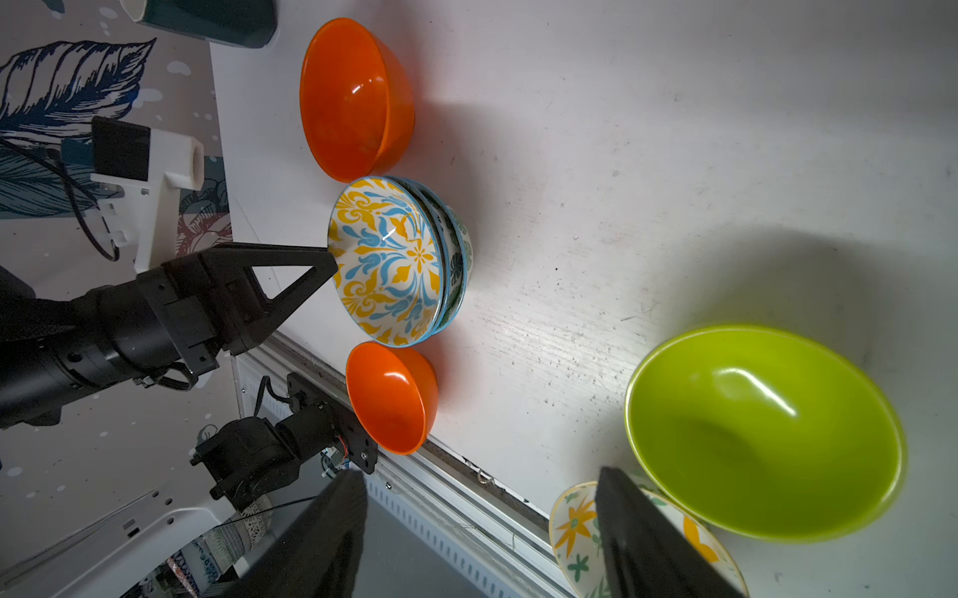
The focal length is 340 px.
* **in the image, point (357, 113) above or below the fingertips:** above
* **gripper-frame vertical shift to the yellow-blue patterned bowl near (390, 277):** 28mm down
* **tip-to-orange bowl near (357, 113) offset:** 115mm left, 91mm up, 282mm forward
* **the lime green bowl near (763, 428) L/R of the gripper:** right
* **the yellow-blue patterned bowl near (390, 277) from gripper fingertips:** 220mm
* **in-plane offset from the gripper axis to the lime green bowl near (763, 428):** 169mm right, 69mm down
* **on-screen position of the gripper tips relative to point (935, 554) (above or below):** above
